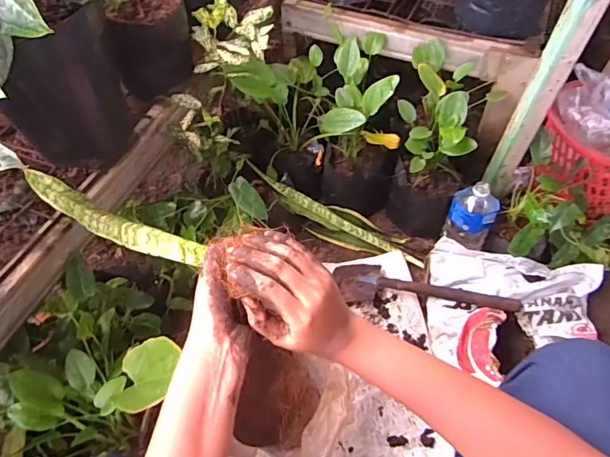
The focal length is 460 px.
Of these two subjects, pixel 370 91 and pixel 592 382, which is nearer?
pixel 592 382

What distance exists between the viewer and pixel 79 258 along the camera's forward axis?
2.426 feet

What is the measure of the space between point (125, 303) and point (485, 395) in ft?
1.991

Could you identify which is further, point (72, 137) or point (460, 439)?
point (72, 137)

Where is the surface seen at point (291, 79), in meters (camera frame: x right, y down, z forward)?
(-0.034, -0.375, 1.148)

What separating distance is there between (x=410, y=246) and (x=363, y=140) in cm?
27.3

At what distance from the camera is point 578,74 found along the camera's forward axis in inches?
39.93

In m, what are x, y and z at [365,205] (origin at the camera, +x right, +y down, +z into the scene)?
(0.145, -0.055, 1.095)

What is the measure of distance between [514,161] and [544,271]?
0.820ft

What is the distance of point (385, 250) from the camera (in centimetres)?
106.5

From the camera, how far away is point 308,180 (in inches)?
43.56

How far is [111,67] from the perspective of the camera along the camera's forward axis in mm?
727

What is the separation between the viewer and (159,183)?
126.2 centimetres

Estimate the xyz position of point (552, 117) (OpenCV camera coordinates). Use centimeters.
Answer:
(53.6, -24.1, 99.3)

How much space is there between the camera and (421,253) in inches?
41.90

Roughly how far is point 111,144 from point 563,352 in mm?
746

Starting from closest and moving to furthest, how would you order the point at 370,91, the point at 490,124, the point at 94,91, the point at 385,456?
the point at 94,91 < the point at 385,456 < the point at 370,91 < the point at 490,124

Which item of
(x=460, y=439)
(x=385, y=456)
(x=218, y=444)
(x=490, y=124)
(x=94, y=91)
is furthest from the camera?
(x=490, y=124)

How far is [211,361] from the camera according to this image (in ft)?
1.232

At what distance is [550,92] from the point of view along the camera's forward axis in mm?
790

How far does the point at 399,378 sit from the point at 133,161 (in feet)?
1.979

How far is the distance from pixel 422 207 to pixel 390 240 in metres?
0.111

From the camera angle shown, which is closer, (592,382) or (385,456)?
(592,382)
